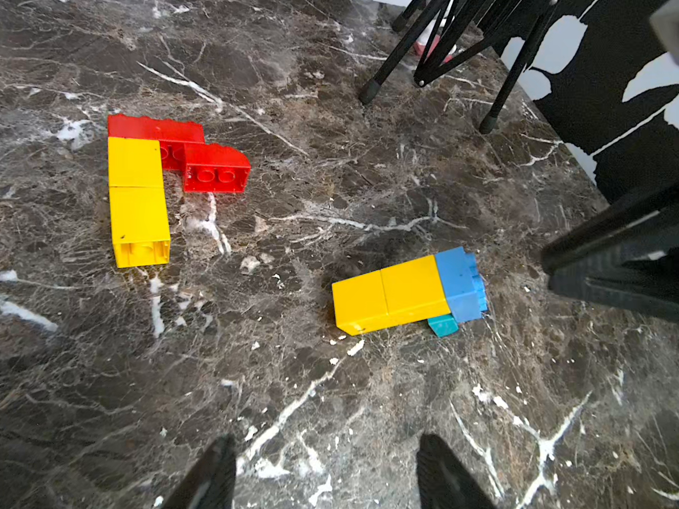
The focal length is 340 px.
Question: my fingertips and the red lego brick located at (219, 167), less than 90mm apart? Reply YES or NO.
Answer: NO

Question: how far sideways is the yellow brick located at (133, 156) from the tool tip
Answer: Left by 126mm

Question: From the fingertips, how far forward (along the gripper axis) is the yellow brick located at (133, 156)?
Answer: 174mm

